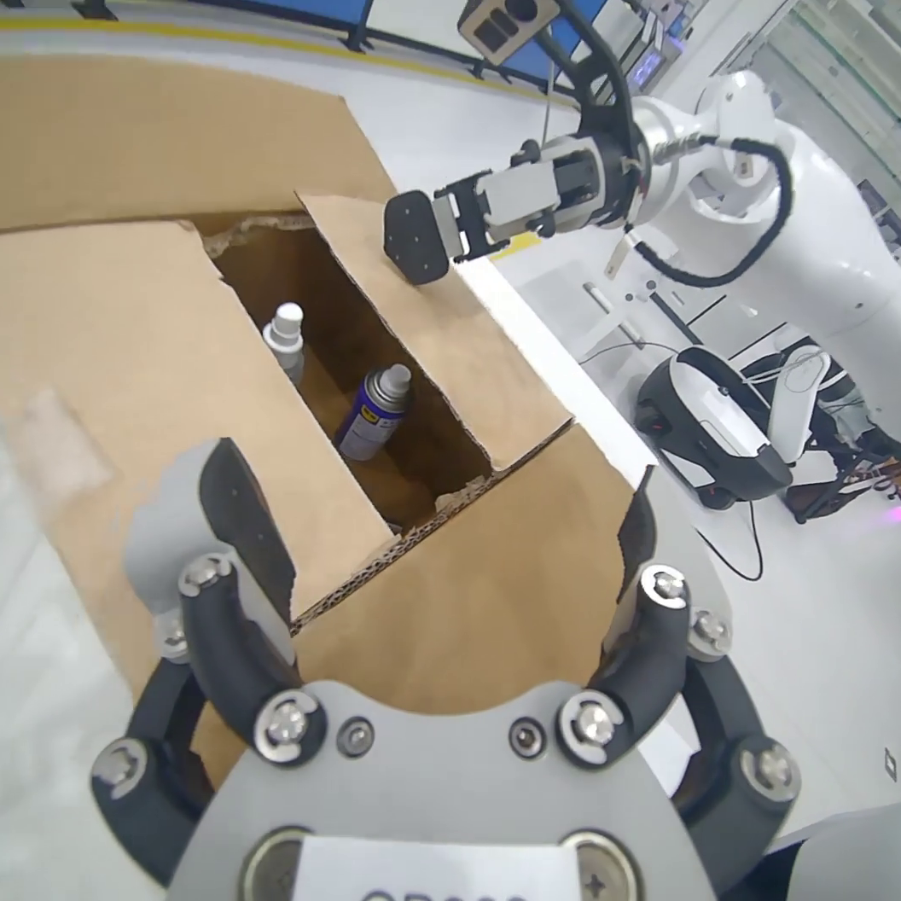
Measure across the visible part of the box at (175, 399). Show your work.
Actual size ≈ 28.3 cm
Opposite edges: (20, 470), (454, 274)
Size in pixels = √((454 − 20)² + (470 − 274)²) = 476 px
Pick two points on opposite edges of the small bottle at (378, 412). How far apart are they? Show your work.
Actual size ≈ 3.9 cm
Opposite edges: (355, 401), (398, 422)
Size in pixels = √((398 − 355)² + (422 − 401)²) = 48 px
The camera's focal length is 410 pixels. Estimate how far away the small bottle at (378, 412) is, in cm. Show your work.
Depth = focal length × actual size ÷ size in pixels = 410 × 3.9 ÷ 48 = 33.3 cm
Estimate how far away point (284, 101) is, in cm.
29.8
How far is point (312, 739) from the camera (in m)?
0.058
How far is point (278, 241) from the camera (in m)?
0.283
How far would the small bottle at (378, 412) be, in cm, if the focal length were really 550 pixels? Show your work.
Depth = focal length × actual size ÷ size in pixels = 550 × 3.9 ÷ 48 = 44.7 cm
